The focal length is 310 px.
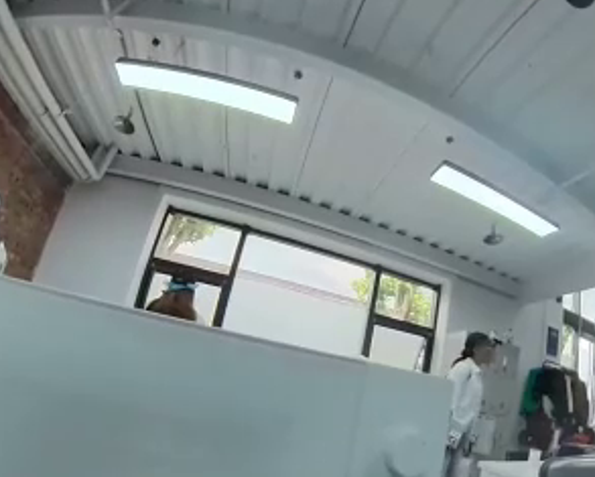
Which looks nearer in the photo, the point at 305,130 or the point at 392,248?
the point at 305,130

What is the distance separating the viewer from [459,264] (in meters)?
3.567

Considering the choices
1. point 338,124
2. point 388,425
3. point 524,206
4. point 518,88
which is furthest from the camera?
point 338,124

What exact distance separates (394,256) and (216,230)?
2082 mm

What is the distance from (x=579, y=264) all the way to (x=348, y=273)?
9.353 ft

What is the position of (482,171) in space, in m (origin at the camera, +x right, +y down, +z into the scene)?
(1.455, -0.632, 2.307)

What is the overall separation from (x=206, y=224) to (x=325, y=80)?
82.47 inches

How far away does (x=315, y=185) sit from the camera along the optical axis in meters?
3.207

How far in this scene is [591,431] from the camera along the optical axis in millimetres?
2118

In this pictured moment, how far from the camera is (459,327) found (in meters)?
3.341

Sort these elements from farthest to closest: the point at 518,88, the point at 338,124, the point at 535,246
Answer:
the point at 535,246, the point at 338,124, the point at 518,88

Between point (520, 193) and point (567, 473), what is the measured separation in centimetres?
289.3

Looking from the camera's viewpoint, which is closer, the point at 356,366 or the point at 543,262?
the point at 356,366

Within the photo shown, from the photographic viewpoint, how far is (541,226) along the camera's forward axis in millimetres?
2004

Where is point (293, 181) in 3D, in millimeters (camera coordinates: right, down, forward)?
(-46, -572, 3239)

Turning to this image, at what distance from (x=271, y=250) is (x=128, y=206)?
1585 mm

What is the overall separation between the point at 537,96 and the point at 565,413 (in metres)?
3.778

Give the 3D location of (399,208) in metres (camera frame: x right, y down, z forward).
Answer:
(1.022, -0.347, 3.138)

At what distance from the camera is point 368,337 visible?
3.337 m

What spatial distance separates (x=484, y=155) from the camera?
7.093 ft

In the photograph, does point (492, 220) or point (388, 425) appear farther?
point (492, 220)

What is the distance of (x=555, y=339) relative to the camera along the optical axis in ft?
11.605

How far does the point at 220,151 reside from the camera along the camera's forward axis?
3078mm
